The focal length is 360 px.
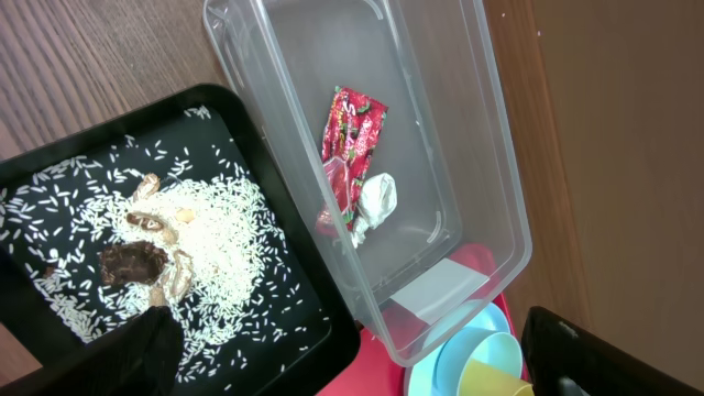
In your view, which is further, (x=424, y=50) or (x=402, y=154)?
(x=402, y=154)

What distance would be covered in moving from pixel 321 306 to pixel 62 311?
8.02 inches

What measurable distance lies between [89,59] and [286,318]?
256 mm

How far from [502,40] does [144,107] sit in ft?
1.370

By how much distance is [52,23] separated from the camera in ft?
0.761

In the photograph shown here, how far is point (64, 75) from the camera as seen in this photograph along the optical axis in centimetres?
23.7

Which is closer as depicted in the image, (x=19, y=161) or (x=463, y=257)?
(x=19, y=161)

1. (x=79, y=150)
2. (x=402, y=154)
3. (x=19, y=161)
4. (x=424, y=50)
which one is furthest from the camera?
(x=402, y=154)

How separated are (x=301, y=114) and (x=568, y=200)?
518 millimetres

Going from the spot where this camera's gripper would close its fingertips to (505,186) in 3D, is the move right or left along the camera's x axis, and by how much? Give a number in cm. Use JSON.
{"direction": "right", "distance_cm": 14.4}

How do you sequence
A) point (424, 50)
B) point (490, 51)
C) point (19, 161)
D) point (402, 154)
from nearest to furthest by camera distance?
point (19, 161), point (490, 51), point (424, 50), point (402, 154)

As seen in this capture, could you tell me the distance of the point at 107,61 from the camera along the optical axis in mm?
248

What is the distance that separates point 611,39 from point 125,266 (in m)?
0.560

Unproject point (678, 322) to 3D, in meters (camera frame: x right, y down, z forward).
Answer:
(0.492, 0.187, 0.535)

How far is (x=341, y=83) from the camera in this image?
34.0cm

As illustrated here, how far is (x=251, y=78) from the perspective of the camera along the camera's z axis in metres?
0.271

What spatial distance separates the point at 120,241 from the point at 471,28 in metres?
0.323

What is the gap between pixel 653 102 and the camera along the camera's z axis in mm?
423

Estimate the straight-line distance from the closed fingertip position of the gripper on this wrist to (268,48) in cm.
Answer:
16.6

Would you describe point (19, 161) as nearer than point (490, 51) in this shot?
Yes

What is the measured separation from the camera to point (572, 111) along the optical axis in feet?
1.649

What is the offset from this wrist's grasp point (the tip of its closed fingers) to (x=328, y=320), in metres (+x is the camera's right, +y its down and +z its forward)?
(-0.024, 0.088, 0.262)

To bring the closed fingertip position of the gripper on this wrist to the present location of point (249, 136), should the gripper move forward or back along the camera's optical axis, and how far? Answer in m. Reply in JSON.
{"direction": "forward", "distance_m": 0.189}

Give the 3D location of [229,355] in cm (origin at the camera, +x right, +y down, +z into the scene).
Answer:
(-10.8, 13.7, 31.0)

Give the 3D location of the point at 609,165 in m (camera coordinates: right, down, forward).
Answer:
(0.362, -0.047, 0.499)

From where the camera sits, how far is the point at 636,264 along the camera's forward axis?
21.29 inches

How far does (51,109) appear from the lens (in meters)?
0.236
